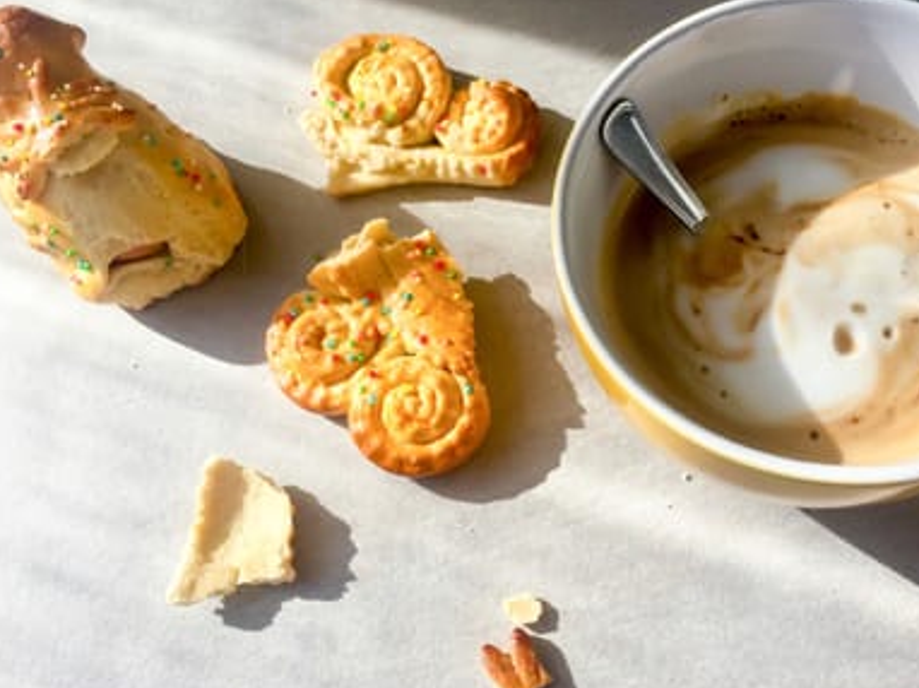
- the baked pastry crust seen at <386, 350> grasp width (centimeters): 4.7
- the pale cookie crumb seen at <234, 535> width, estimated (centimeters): 2.5
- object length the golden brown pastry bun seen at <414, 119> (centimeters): 5.5
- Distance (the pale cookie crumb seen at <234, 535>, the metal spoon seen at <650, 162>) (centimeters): 12.9
